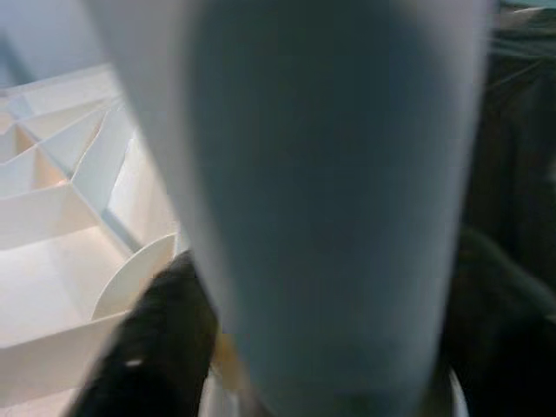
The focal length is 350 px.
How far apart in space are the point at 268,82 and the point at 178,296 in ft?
0.139

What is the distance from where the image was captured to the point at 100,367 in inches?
2.36

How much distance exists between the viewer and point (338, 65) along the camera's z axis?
46 mm

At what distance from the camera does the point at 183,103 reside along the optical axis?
5.1 cm

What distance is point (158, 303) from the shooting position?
6.4cm

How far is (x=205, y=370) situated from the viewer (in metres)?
0.066

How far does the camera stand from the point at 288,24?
4.4 centimetres

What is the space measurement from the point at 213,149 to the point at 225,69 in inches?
0.47

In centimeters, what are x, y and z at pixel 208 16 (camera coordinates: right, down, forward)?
(-0.9, -2.4, 4.4)

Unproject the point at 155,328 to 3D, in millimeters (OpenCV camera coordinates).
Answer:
(-21, 22, 61)

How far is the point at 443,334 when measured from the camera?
6.3 centimetres

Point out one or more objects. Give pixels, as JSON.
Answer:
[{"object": "leg", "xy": [330, 200]}]

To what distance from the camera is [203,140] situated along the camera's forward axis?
53mm
